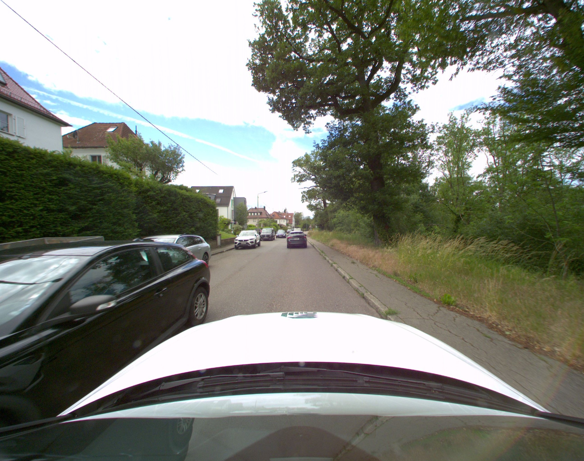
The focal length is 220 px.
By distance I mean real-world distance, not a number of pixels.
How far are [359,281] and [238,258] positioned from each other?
339 inches

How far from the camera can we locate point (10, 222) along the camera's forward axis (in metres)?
5.31

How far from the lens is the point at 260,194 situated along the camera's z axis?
3944 centimetres

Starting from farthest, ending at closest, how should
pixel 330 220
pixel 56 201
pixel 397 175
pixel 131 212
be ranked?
pixel 330 220, pixel 397 175, pixel 131 212, pixel 56 201

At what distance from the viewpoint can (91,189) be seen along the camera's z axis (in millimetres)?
7343

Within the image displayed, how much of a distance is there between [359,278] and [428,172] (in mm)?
10473

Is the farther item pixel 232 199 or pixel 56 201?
pixel 232 199

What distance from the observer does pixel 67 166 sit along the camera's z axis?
21.8 feet

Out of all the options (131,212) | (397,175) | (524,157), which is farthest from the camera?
(397,175)

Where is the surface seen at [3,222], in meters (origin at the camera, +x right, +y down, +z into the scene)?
(-7.05, -0.17, 5.26)

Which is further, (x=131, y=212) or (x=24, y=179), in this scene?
(x=131, y=212)

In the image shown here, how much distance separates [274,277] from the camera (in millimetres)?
7370

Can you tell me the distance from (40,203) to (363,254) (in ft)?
35.8

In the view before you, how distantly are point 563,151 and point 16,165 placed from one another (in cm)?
1311

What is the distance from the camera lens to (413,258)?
23.7 ft

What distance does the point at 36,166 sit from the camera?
5845mm

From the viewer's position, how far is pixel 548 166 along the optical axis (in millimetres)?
7070

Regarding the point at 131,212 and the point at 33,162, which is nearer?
the point at 33,162

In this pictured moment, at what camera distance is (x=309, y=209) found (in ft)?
173

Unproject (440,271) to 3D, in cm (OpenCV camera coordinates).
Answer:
(386, 111, 586)

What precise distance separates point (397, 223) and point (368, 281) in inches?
484

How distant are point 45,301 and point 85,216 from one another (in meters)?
6.96

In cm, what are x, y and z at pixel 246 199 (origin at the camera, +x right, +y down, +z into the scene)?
(-1500, -875, 6550)
